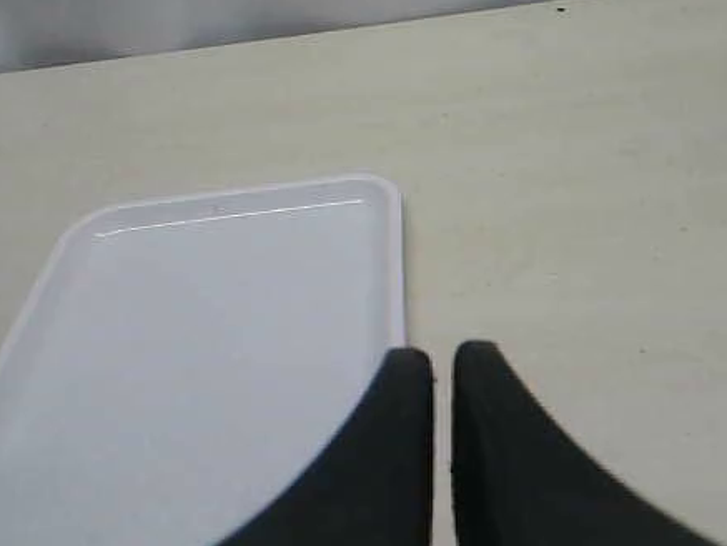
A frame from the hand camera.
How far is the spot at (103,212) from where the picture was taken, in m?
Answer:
Looks like 0.490 m.
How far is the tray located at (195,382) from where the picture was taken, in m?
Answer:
Looks like 0.388 m.
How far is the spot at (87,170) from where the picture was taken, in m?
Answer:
Looks like 0.558 m.
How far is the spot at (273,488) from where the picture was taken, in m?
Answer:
Looks like 0.336 m.
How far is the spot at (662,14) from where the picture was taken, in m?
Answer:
Looks like 0.594 m.
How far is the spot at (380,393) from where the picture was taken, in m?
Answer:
Looks like 0.099 m.
